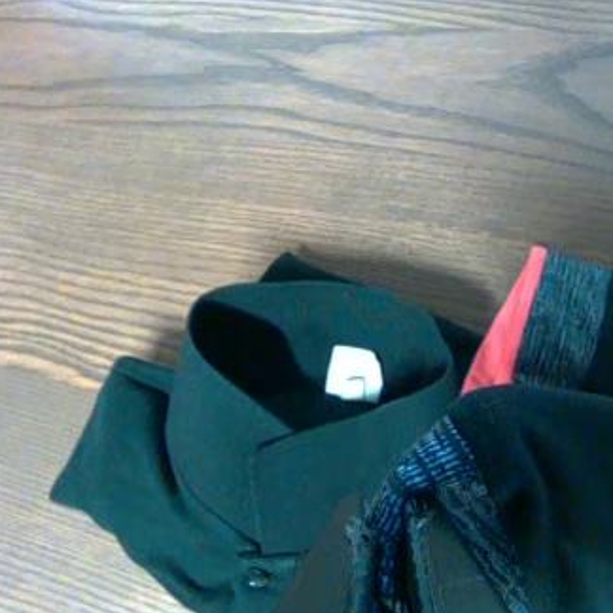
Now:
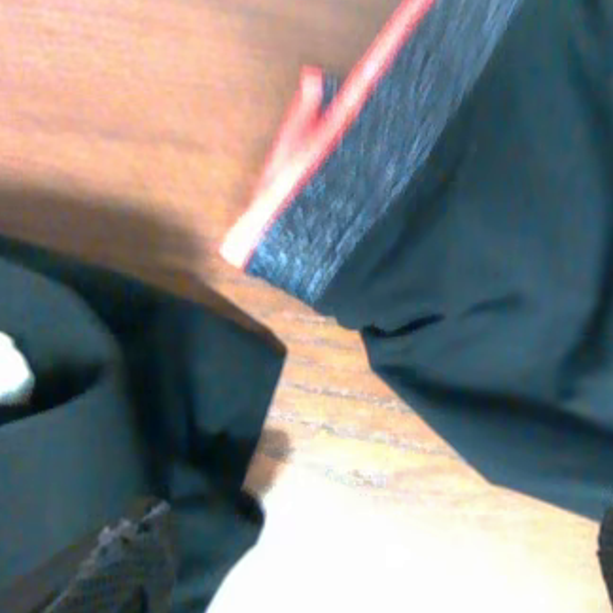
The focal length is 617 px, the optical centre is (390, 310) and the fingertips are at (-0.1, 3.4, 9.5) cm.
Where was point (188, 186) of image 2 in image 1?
[495, 261]
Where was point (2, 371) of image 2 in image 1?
[369, 377]
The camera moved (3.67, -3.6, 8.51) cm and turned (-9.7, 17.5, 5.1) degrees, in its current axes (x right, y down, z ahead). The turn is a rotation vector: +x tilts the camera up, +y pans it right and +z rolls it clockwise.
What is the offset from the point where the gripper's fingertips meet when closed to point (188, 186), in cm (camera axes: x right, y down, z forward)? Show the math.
Match in image 1: (495, 261)
Lens distortion: small
Without the rotation = (495, 261) rotated by (9.7, -17.5, -5.1) degrees = (295, 152)
Parallax in x = 295 - 188 = 107 px
Pixels from centre = 295 - 390 = -95 px
Depth = (focal length * move right - pixels from centre * move ahead) / parallax = (617 * 3.67 - (-95) * 8.51) / 107 = (2264.39 - (-808.45)) / 107 = 3072.84 / 107 = 28.7 cm
Right of the camera = (x - centre x) * depth / focal length = (188 - 390) * 28.7 / 617 = -9.4 cm
Down from the camera = (y - centre y) * depth / focal length = (186 - 310) * 28.7 / 617 = -5.8 cm
From the fingertips = (right, down, depth) - fingertips = (-9.4, -5.8, 28.7) - (-0.1, 3.4, 9.5) = (-9.3, -9.2, 19.2) cm
Between the fingers? no
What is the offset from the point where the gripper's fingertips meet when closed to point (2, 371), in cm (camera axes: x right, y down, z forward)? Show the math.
Match in image 1: (369, 377)
Lens distortion: small
Without the rotation = (369, 377) rotated by (9.7, -17.5, -5.1) degrees = (174, 283)
Parallax in x = 174 - 2 = 172 px
Pixels from centre = 174 - 390 = -216 px
Depth = (focal length * move right - pixels from centre * move ahead) / parallax = (617 * 3.67 - (-216) * 8.51) / 172 = (2264.39 - (-1838.16)) / 172 = 4102.55 / 172 = 23.9 cm
Right of the camera = (x - centre x) * depth / focal length = (2 - 390) * 23.9 / 617 = -15.0 cm
Down from the camera = (y - centre y) * depth / focal length = (371 - 310) * 23.9 / 617 = 2.4 cm
From the fingertips = (right, down, depth) - fingertips = (-15.0, 2.4, 23.9) - (-0.1, 3.4, 9.5) = (-14.9, -1.0, 14.4) cm
Between the fingers? no
